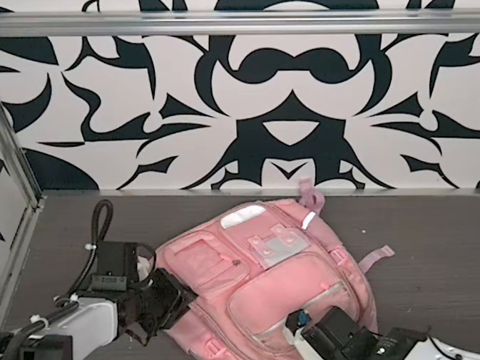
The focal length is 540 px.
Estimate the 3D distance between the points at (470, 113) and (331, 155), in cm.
30.2
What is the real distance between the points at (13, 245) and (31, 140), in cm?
23.7
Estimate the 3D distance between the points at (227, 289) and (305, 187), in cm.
41.0
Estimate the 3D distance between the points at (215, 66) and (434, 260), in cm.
59.7
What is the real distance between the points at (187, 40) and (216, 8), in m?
0.084
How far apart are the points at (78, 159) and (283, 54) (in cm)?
51.3
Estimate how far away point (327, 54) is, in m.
1.032
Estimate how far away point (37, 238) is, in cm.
120.4
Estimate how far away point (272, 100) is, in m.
1.097
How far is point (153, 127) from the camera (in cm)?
115.2
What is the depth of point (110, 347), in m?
0.697
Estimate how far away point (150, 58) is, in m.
1.030
